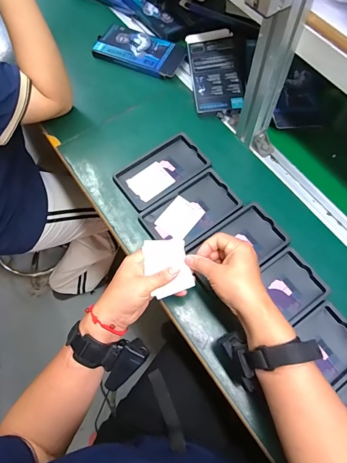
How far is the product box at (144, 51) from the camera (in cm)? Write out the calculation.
Endpoints: (97, 38), (180, 65)
Physical size ≈ 19.0 cm
Apparent size = √((180 − 97)² + (65 − 38)²) = 87 px
Focal length ≈ 310 px
Distance from the camera = focal length × physical size / apparent size = 310 × 19.0 / 87 = 67.7 cm
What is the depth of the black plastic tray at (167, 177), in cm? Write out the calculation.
Endpoints: (124, 195), (197, 147)
Physical size ≈ 15.7 cm
Apparent size = √((197 − 124)² + (195 − 147)²) = 87 px
Distance from the camera = focal length × physical size / apparent size = 310 × 15.7 / 87 = 55.9 cm
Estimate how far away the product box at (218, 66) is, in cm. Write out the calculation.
Endpoints: (214, 30), (214, 112)
Physical size ≈ 16.6 cm
Apparent size = 112 − 30 = 82 px
Distance from the camera = focal length × physical size / apparent size = 310 × 16.6 / 82 = 62.8 cm
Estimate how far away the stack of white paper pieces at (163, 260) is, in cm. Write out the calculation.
Endpoints: (148, 240), (165, 297)
Physical size ≈ 8.3 cm
Apparent size = √((165 − 148)² + (297 − 240)²) = 59 px
Distance from the camera = focal length × physical size / apparent size = 310 × 8.3 / 59 = 43.6 cm
